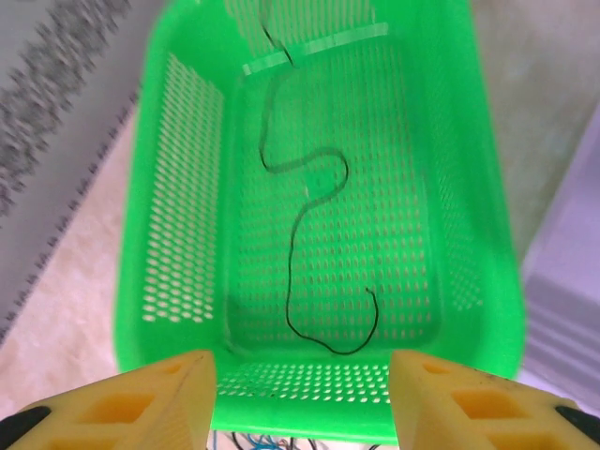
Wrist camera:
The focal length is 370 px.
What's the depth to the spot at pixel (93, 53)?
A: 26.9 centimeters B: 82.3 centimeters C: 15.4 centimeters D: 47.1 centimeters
D
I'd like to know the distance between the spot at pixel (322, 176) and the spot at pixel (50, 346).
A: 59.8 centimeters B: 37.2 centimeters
B
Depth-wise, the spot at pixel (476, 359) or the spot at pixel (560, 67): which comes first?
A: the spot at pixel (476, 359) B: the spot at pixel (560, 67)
A
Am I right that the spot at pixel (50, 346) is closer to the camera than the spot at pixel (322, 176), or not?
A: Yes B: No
B
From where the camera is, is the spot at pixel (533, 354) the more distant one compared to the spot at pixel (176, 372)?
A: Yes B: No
A
